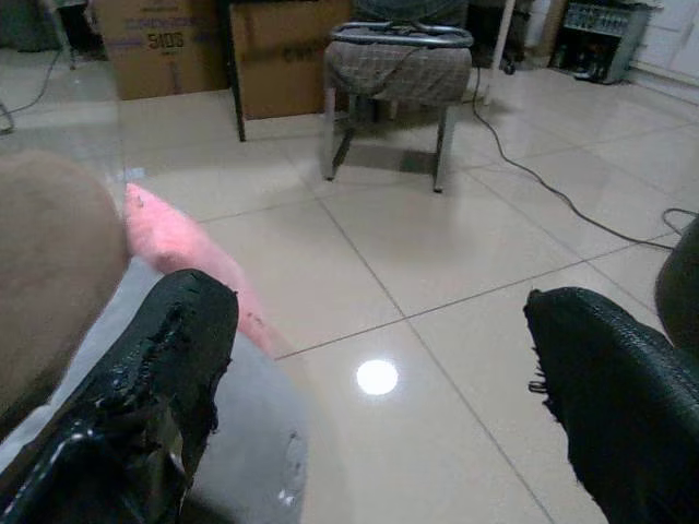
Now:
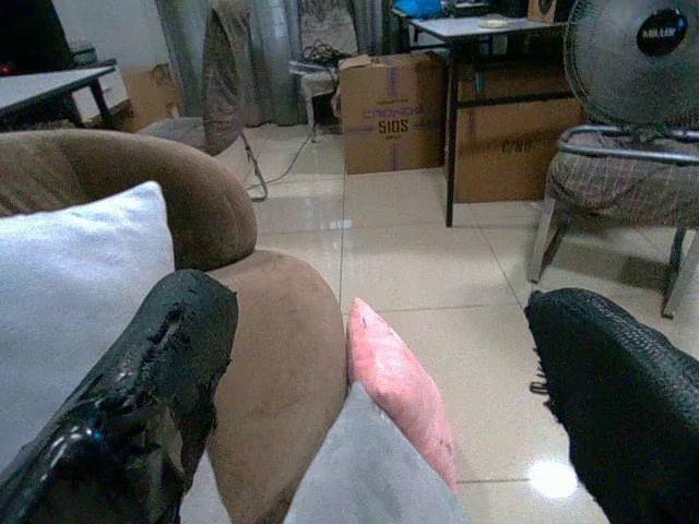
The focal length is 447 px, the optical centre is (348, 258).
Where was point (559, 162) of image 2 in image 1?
[333, 49]
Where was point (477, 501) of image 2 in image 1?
[295, 368]
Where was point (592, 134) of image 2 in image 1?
[360, 29]
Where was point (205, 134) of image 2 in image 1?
out of view
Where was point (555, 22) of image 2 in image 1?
out of view
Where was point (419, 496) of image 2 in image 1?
hidden
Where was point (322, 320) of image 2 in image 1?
[81, 200]
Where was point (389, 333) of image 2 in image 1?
[171, 209]
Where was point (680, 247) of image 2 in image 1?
[443, 138]
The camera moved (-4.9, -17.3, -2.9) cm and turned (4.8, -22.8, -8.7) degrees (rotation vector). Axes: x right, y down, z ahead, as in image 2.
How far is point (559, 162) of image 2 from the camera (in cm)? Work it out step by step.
Match in image 1: (333, 49)
Lens distortion: small
Corrected for the turn = (333, 49) rotated by (-4.8, 22.8, 8.7) degrees = (547, 92)
Parallax in y = 92 - 162 = -70 px
Pixels from centre = 92 - 258 = -166 px
Depth = (focal length * move down - pixels from centre * move ahead) / parallax = (447 * (-17.3) - (-166) * (-2.9)) / (-70) = (-7733.1 - 481.4) / (-70) = -8214.5 / (-70) = 117.3 cm
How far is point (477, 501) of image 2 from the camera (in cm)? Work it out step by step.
Match in image 1: (295, 368)
Lens distortion: small
Corrected for the turn = (295, 368) rotated by (-4.8, 22.8, 8.7) degrees = (456, 417)
Parallax in y = 417 - 501 = -84 px
Pixels from centre = 417 - 258 = 159 px
Depth = (focal length * move down - pixels from centre * move ahead) / parallax = (447 * (-17.3) - 159 * (-2.9)) / (-84) = (-7733.1 - (-461.1)) / (-84) = -7272 / (-84) = 86.6 cm
